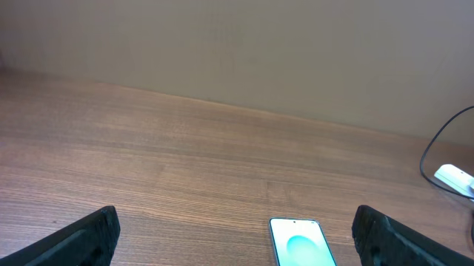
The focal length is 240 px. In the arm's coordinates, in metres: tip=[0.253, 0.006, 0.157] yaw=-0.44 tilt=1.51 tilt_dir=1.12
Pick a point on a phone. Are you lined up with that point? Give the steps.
Phone: pixel (300, 242)
Spot straight below the gripper: below the image
Offset right in the image ≈ 0.113 m
Offset up in the image ≈ 0.125 m
Image right, in the arm's axes = (cos(yaw), sin(yaw)) = (cos(-0.44), sin(-0.44)) = (0.905, -0.426)
Image up, in the arm's axes = (-sin(yaw), cos(yaw)) = (0.426, 0.905)
Move = offset right × image right + offset up × image up = 0.113 × (0.905, -0.426) + 0.125 × (0.426, 0.905) = (0.156, 0.065) m
Target = tip + move = (0.253, 0.006) + (0.156, 0.065) = (0.409, 0.071) m
Distance to move = √(0.156² + 0.065²) = 0.169 m
Lined up (within 0.02 m)? 0.169 ≥ 0.02, so no
